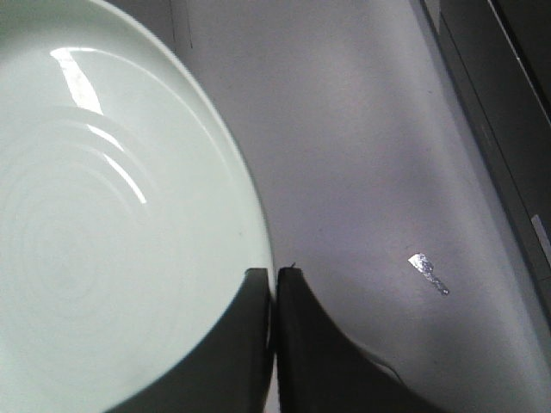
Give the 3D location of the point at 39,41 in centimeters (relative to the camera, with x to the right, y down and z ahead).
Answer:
(-8.4, -5.5, 15.3)

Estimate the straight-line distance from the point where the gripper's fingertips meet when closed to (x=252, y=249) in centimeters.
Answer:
1.8

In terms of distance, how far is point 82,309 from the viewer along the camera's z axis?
15.7 centimetres

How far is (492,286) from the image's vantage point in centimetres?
100.6

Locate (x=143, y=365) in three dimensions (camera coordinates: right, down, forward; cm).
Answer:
(-4.4, 5.8, 14.5)

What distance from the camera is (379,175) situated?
1.141 metres

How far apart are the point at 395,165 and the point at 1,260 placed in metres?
1.066

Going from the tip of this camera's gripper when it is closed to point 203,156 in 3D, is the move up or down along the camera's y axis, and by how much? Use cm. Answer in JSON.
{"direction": "up", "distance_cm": 4.2}

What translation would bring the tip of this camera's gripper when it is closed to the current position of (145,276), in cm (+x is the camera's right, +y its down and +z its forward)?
(-4.5, -0.1, 2.7)

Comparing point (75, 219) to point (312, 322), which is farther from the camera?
point (75, 219)

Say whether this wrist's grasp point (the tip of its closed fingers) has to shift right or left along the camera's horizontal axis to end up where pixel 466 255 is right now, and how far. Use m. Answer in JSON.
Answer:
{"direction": "right", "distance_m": 0.464}

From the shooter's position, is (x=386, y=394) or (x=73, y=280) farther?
(x=73, y=280)

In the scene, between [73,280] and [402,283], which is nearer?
[73,280]

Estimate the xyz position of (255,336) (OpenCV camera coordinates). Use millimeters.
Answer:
(-4, 26, 78)

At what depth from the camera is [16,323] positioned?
0.546ft

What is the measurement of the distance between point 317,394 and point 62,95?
139mm

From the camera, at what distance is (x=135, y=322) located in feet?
0.486

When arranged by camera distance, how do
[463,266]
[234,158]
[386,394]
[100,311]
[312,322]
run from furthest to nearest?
[463,266] → [100,311] → [234,158] → [312,322] → [386,394]

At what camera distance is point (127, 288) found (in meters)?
0.150

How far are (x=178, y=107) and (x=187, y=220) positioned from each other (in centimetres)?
3.8

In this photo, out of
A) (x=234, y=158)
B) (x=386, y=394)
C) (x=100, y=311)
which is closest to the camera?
(x=386, y=394)

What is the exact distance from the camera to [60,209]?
15.7 centimetres

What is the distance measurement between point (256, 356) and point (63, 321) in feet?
0.385

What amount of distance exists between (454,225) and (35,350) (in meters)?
1.051

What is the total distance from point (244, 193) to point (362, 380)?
78 mm

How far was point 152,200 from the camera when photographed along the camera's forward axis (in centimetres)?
14.7

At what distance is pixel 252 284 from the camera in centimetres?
10.1
